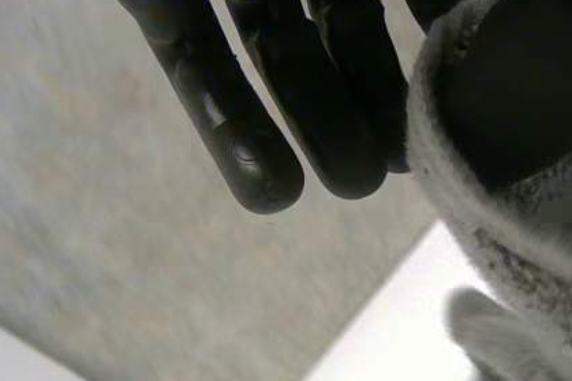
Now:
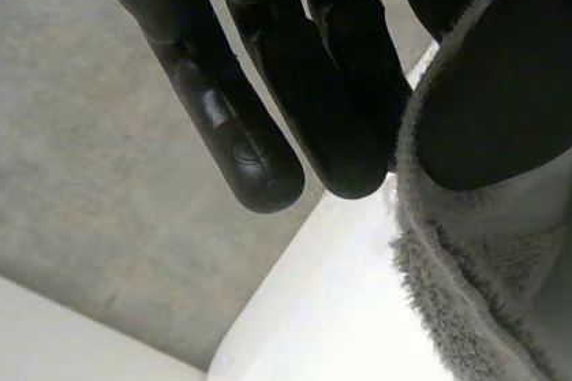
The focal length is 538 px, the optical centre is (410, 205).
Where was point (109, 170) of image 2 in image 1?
[174, 283]
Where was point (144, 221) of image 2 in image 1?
[197, 329]
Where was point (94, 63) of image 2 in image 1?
[175, 194]
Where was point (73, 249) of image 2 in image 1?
[134, 349]
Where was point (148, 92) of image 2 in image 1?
[215, 219]
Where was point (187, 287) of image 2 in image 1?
out of view
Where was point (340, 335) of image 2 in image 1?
out of view
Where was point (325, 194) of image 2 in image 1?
[358, 316]
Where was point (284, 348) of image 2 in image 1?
out of view
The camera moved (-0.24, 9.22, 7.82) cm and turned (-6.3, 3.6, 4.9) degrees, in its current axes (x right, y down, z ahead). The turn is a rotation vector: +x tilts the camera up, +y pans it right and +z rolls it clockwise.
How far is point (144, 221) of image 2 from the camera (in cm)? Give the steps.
Same point in image 1: (197, 329)
Lens distortion: small
Corrected for the turn = (197, 329) rotated by (6.3, -3.6, -4.9) degrees = (171, 290)
Disparity in y = 290 - 221 = 69 px
Pixels from centre = 290 - 205 = 85 px
Depth = (focal length × move down - pixels from centre × move ahead) / disparity = (538 × 9.22 - 85 × 7.82) / 69 = (4960.36 - 664.7) / 69 = 4295.66 / 69 = 62.3 cm
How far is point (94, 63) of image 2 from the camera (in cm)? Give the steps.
Same point in image 1: (175, 194)
Lens distortion: small
Corrected for the turn = (175, 194) rotated by (6.3, -3.6, -4.9) degrees = (129, 156)
Disparity in y = 156 - 63 = 93 px
Pixels from centre = 156 - 205 = -49 px
Depth = (focal length × move down - pixels from centre × move ahead) / disparity = (538 × 9.22 - (-49) × 7.82) / 93 = (4960.36 - (-383.18)) / 93 = 5343.54 / 93 = 57.5 cm
